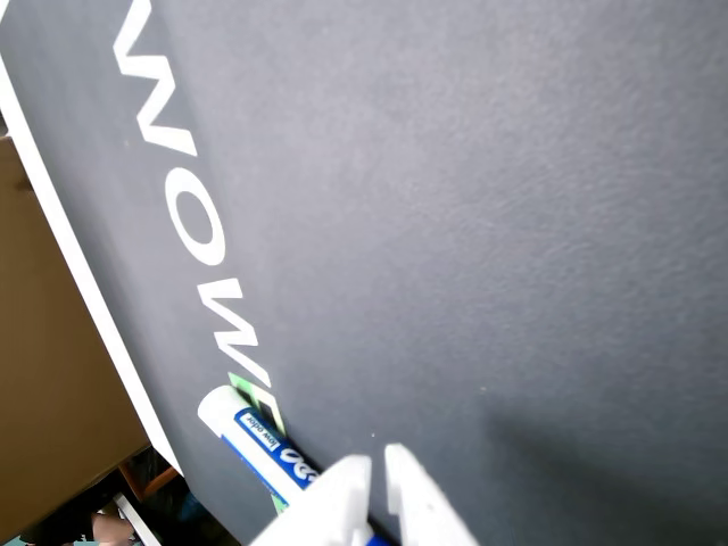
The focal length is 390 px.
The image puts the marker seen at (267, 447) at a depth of 16.7 cm.
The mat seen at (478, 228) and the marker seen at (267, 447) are 13.7 cm apart.
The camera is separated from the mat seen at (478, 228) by 7.6 cm.
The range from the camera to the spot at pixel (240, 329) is 16.6 cm.
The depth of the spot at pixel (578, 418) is 7.8 cm.
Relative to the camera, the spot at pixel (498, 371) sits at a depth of 8.7 cm.
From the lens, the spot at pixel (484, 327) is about 8.5 cm away.
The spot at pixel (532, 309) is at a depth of 7.6 cm.
